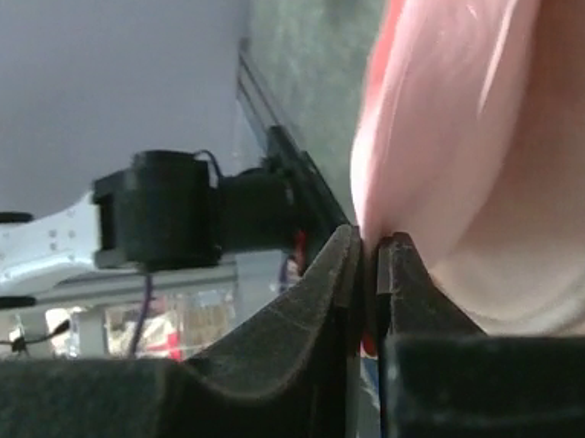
**Next: depth of the surface at (462, 96) minus depth of the surface at (448, 324). No need to be exact.**
6 cm

**How far away does the surface at (254, 290) sit from the point where this was shot? No need to be exact.**
72 cm

**Say which is nearer to the lens: the surface at (272, 225) or the surface at (301, 307).**
the surface at (301, 307)

**i need the depth for the surface at (75, 31)
No need to be exact.**
71 cm

**How far is the surface at (211, 180) from me, looking through this camera? No need to be exact.**
53 cm

**Measure how far the surface at (448, 324) and the surface at (254, 290) are from each other. No need to be exact.**
64 cm

